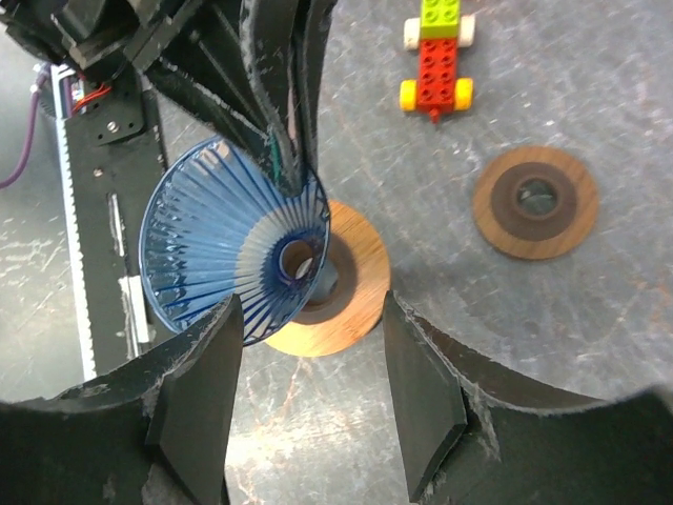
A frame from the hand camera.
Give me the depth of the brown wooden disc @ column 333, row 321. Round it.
Its depth is about 28 centimetres.
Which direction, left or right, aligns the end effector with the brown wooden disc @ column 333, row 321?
The brown wooden disc @ column 333, row 321? right.
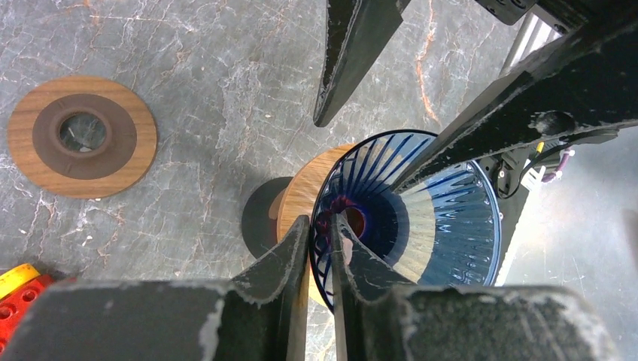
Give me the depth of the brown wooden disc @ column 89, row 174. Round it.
Its depth is about 25 centimetres.
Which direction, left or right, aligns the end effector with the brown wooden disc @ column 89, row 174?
The brown wooden disc @ column 89, row 174? left.
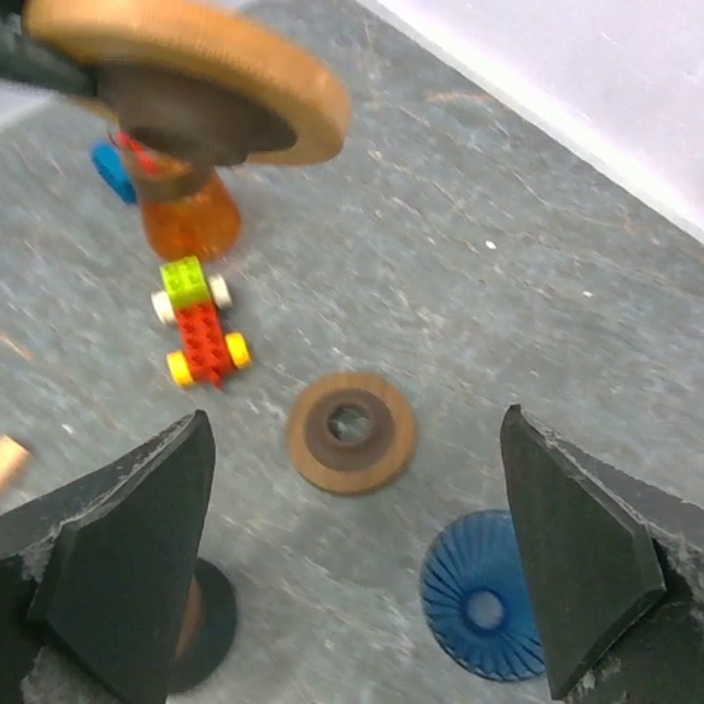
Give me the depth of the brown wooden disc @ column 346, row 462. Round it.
Its depth is about 47 centimetres.
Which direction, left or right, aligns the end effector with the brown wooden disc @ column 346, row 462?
The brown wooden disc @ column 346, row 462? left.
